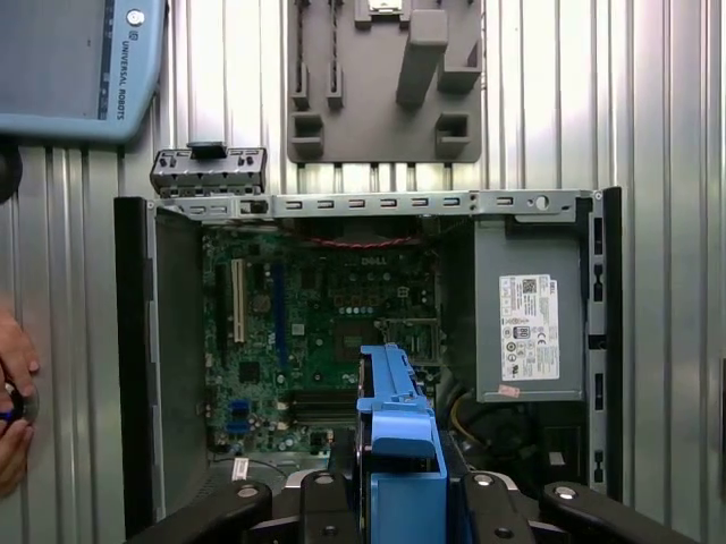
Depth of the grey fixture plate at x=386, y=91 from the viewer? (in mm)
474
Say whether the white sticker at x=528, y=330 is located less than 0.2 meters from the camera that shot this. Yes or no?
No
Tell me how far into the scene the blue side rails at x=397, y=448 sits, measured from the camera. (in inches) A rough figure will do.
5
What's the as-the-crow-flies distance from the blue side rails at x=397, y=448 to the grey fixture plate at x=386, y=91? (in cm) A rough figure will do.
43
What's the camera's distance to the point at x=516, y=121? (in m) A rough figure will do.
0.48
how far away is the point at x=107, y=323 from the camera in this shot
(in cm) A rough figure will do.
49
